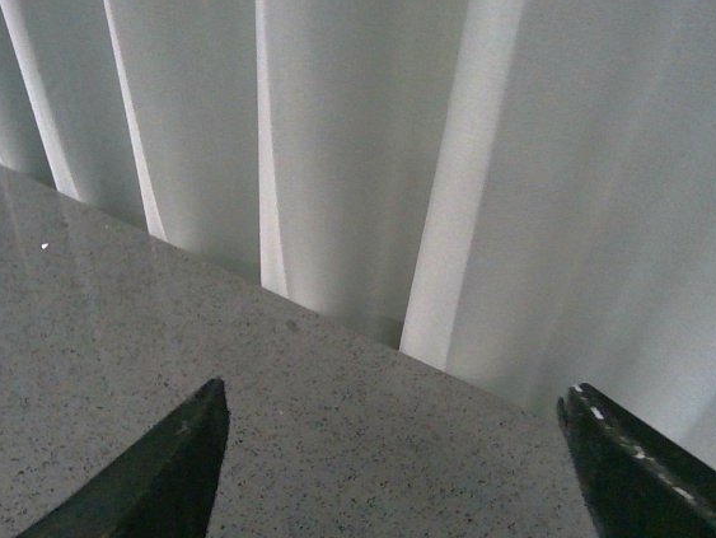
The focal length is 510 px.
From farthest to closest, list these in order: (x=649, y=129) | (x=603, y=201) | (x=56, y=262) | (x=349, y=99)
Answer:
(x=56, y=262) > (x=349, y=99) > (x=603, y=201) > (x=649, y=129)

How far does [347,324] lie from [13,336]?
10.40 inches

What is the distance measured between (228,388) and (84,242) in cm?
25.7

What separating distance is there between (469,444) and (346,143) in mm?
221

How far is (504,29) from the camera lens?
0.771ft

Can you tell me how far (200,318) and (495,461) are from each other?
0.246 metres

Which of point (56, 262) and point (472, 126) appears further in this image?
point (56, 262)

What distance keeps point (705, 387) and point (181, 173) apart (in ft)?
1.364

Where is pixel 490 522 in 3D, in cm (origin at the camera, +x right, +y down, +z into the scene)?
(7.3, 14.1, 27.8)

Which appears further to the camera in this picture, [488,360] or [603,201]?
[488,360]

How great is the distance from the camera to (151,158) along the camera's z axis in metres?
0.441

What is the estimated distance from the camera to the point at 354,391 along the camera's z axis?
353 mm

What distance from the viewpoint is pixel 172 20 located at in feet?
1.236

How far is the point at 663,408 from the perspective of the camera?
0.313 metres

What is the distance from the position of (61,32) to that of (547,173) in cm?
43.1

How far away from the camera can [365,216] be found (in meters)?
0.403

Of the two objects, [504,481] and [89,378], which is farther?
[89,378]

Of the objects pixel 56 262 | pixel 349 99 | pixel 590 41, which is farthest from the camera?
pixel 56 262

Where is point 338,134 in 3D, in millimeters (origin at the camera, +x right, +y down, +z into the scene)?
(-14, -94, 356)

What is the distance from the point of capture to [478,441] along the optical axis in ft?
1.060

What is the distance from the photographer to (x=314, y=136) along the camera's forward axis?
0.355 meters

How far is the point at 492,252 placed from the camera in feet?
1.036

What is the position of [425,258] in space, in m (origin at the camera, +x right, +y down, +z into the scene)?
(0.045, -0.007, 0.342)
